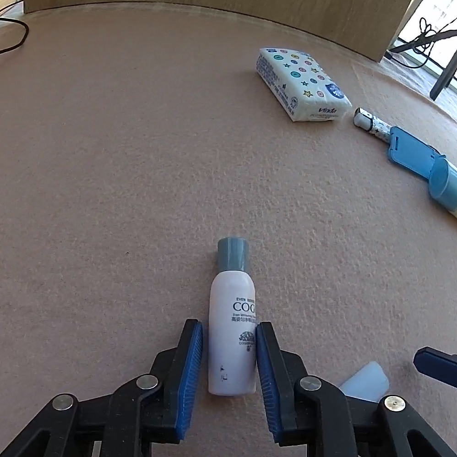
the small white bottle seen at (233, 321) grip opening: 0.8 inches.
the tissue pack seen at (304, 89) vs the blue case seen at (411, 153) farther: The blue case.
